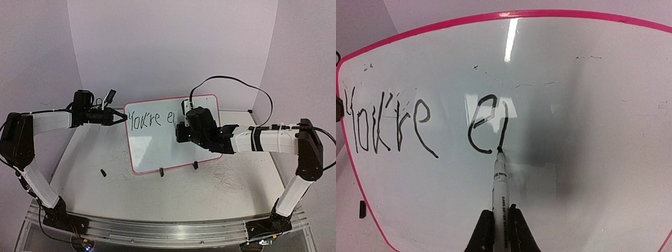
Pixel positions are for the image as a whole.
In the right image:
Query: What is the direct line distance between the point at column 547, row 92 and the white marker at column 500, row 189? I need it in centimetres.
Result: 7.1 centimetres.
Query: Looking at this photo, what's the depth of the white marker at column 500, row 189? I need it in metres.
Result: 0.101 metres.
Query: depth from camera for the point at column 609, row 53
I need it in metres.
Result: 0.106 metres.
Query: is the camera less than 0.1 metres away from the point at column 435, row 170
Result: No.
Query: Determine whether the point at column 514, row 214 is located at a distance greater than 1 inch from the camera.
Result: Yes.
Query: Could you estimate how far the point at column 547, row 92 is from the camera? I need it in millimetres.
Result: 121 millimetres.
